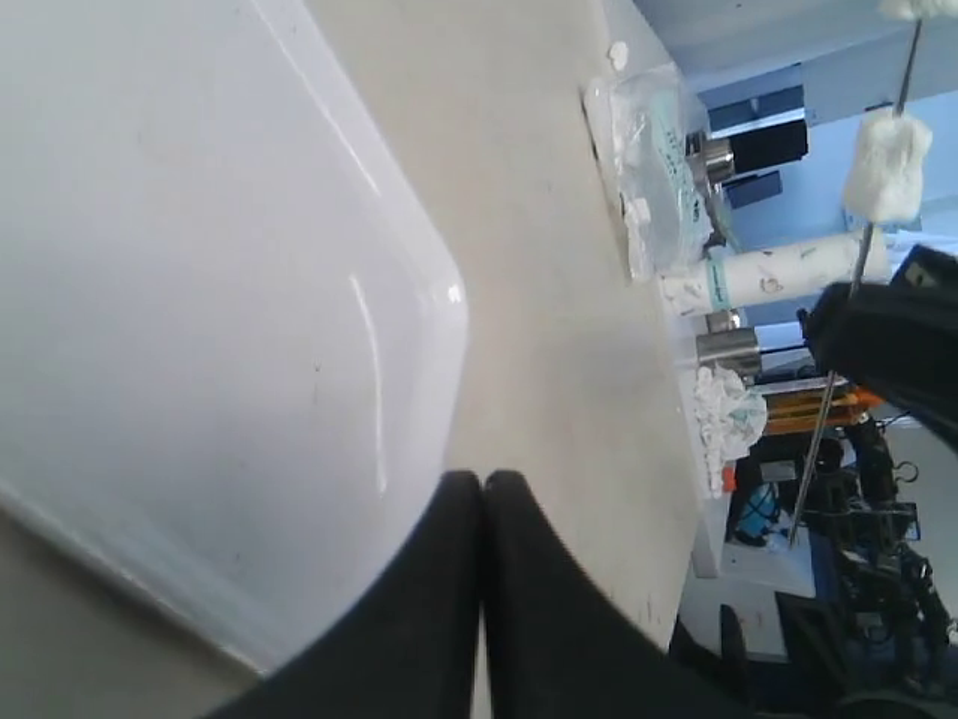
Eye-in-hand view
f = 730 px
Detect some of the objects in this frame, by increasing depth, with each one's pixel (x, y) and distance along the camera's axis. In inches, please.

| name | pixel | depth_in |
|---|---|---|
| white plastic tray | [234, 328] | 8.3 |
| clear plastic bag | [665, 216] | 31.6 |
| white paper roll | [807, 268] | 34.7 |
| crumpled white plastic bag | [732, 418] | 41.9 |

